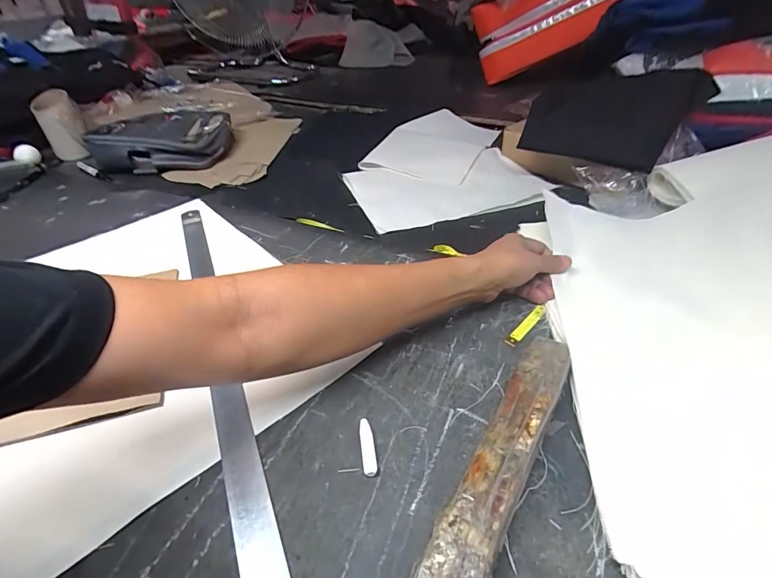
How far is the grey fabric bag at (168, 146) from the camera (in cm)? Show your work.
Edge pixels: (85, 148), (233, 135)
Actual size ~ 34.5 cm
Size in pixels = sqrt((233 - 85)**2 + (148 - 135)**2) = 149 px
Focal length ~ 400 px
Depth = focal length * actual size / size in pixels = 400 * 34.5 / 149 = 92.6 cm
